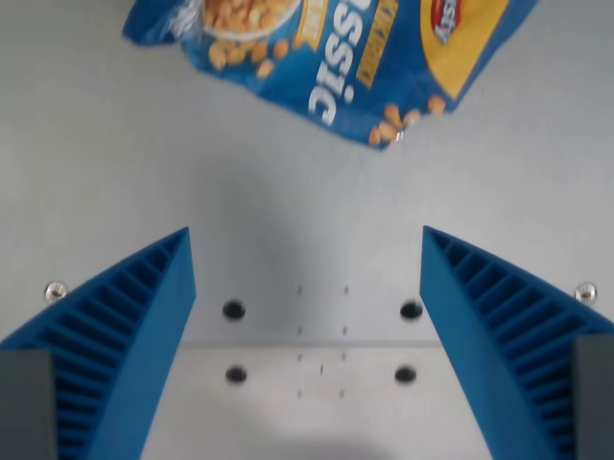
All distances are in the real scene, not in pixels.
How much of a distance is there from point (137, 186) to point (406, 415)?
0.293 m

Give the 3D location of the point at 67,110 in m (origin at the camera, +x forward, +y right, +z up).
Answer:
(0.394, -0.163, 0.085)

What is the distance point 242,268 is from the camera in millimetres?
444

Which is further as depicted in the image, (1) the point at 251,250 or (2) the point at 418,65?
(1) the point at 251,250

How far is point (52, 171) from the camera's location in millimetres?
411

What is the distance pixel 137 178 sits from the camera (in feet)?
1.357

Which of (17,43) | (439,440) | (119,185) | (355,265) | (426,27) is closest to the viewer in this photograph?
(426,27)

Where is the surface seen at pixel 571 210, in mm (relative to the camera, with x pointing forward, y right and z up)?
(428, 191, 19)

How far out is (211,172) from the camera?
0.413 m

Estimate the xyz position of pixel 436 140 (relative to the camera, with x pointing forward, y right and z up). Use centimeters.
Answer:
(40.6, 8.9, 6.7)

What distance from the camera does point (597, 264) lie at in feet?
1.464

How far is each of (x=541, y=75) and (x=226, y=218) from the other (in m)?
0.239

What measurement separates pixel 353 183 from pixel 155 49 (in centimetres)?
16.0

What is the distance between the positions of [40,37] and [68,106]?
0.149ft

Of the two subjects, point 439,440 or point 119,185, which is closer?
point 119,185

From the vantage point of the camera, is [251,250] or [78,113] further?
[251,250]

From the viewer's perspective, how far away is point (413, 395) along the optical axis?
49.3 cm

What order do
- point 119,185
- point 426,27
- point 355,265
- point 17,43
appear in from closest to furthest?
point 426,27 < point 17,43 < point 119,185 < point 355,265

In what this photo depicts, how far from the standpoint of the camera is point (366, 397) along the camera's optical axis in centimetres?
49.3

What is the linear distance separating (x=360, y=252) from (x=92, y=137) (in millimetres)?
208

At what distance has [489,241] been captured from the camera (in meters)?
0.438

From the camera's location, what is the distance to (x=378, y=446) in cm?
51.4

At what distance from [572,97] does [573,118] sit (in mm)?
15
